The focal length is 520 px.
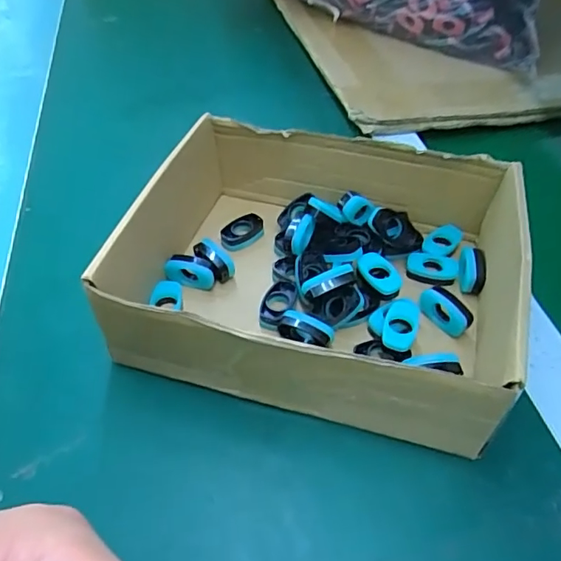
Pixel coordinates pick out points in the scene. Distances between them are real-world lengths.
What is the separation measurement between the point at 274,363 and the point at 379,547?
93 millimetres

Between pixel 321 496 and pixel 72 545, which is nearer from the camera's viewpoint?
pixel 72 545

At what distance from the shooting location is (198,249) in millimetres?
337

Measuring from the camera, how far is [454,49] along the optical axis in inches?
21.59

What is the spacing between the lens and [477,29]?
52.8 cm

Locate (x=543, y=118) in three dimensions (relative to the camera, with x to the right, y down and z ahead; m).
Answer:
(0.251, -0.154, 0.491)

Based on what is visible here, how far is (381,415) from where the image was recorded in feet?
0.829

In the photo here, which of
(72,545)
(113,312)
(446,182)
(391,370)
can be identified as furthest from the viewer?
(446,182)

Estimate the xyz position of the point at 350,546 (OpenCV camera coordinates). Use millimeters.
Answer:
(31, 118, 228)

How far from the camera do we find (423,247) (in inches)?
13.77

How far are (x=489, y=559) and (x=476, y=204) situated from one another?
21.2 cm

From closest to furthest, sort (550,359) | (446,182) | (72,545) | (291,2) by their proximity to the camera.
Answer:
1. (72,545)
2. (550,359)
3. (446,182)
4. (291,2)

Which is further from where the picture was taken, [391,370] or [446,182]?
[446,182]

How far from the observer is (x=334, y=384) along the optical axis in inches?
9.57

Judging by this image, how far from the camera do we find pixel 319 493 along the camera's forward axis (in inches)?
9.57

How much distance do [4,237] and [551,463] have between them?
5.493ft

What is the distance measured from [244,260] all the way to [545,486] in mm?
218

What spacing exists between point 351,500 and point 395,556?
2.9 cm

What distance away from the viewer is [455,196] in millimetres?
344

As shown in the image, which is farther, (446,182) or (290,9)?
(290,9)

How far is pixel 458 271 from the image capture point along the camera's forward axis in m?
0.332

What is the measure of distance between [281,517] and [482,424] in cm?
10.0

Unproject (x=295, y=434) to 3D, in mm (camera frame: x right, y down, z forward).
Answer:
(8, 79, 265)
